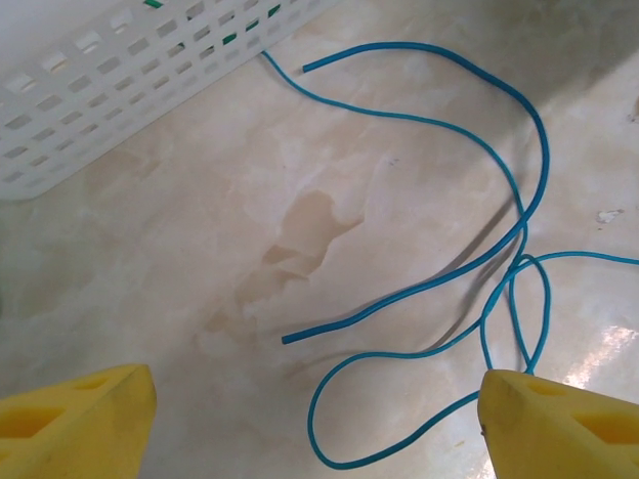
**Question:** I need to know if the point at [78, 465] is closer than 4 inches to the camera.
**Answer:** yes

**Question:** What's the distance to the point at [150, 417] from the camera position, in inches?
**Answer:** 3.7

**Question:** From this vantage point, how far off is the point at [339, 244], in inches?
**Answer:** 6.7

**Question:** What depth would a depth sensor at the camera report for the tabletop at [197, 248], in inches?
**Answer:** 6.7

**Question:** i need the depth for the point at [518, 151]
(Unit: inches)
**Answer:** 7.1

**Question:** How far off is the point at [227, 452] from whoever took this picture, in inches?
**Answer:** 6.0

